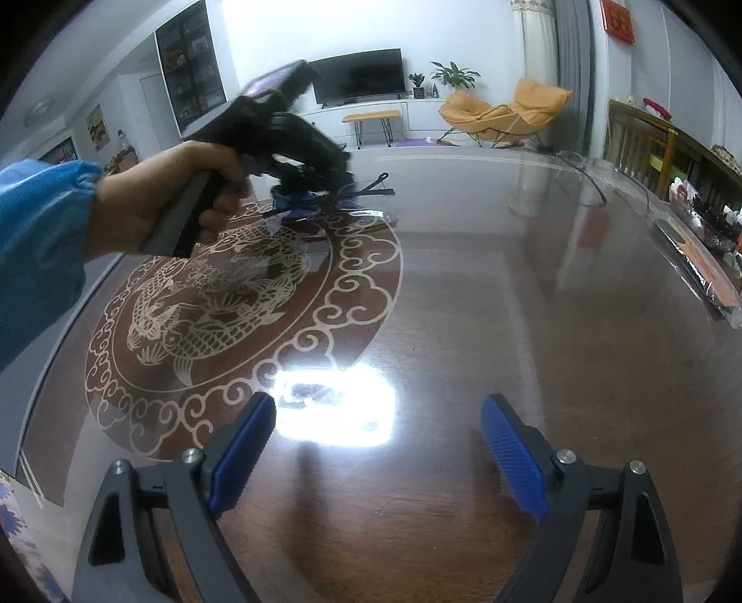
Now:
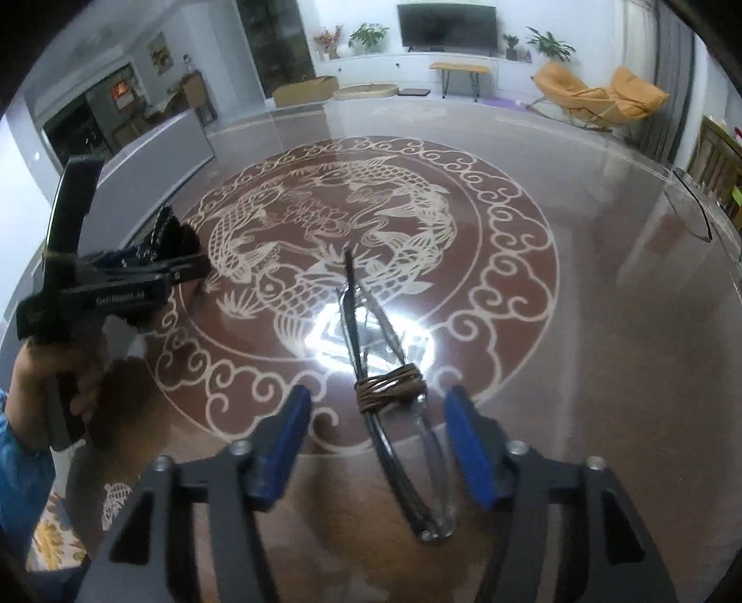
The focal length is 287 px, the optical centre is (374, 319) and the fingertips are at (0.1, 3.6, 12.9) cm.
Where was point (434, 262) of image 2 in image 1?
[288, 295]
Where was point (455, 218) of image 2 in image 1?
[310, 256]
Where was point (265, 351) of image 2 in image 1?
[166, 386]
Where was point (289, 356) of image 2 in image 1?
[182, 386]
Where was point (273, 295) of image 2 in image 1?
[173, 344]
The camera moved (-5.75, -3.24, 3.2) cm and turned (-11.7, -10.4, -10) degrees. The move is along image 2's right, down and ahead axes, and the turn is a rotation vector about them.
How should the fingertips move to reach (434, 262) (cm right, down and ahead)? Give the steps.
In image 1: (288, 295)
Lens distortion: small
Corrected for the turn = (288, 295) rotated by (11.7, 10.4, 10) degrees = (350, 226)
Shift in x = 350 − 434 = -84 px
Pixels from centre = 350 − 374 = -24 px
Depth = (focal length × move right − pixels from centre × move ahead) ÷ shift = (287 × (-5.75) − (-24) × 3.2) ÷ (-84) = (-1650.25 − (-76.8)) ÷ (-84) = -1573.45 ÷ (-84) = 18.7 cm
Right of the camera ≈ 4.0 cm
Down from the camera ≈ -3.9 cm
From the fingertips = (right, down, depth) − fingertips = (4.0, -3.9, 18.7) − (0.1, 3.6, 12.9) = (3.9, -7.5, 5.8) cm
If I closed now, would that point be between the fingertips? no
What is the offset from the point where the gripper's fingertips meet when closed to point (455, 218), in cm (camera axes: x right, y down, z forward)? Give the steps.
In image 1: (310, 256)
Lens distortion: too large to triangulate
Depth by eye ≈ 19.5 cm
Right of the camera ≈ 5.9 cm
Down from the camera ≈ -7.4 cm
From the fingertips = (right, down, depth) − fingertips = (5.9, -7.4, 19.5) − (0.1, 3.6, 12.9) = (5.8, -11.0, 6.6) cm
If I closed now, would that point be between the fingertips? no
